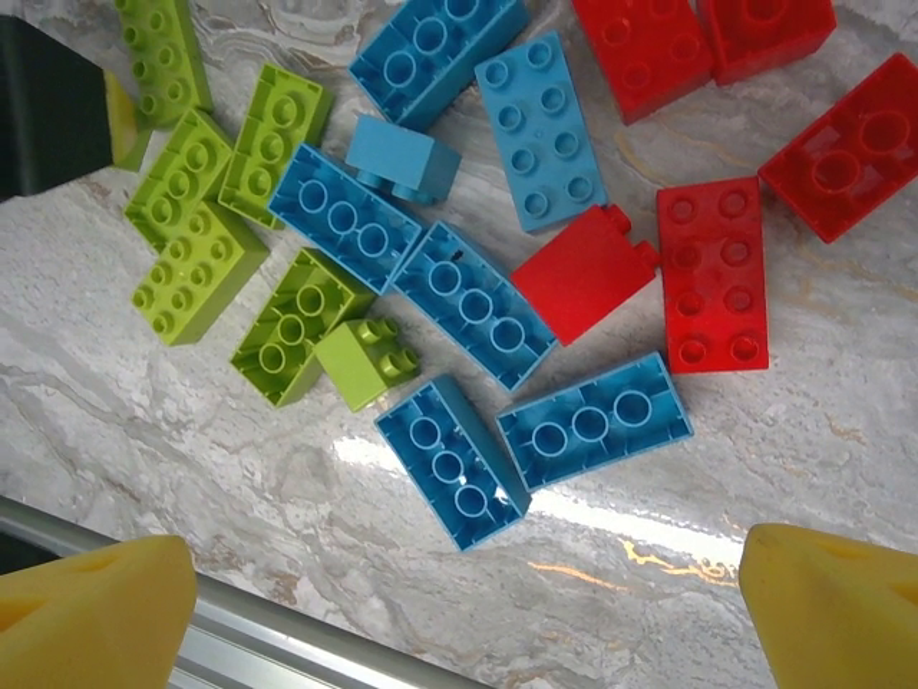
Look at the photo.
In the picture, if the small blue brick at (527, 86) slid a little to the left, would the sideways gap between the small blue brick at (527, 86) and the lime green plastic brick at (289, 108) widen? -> no
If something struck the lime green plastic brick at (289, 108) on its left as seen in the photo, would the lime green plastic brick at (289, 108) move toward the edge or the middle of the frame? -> the middle
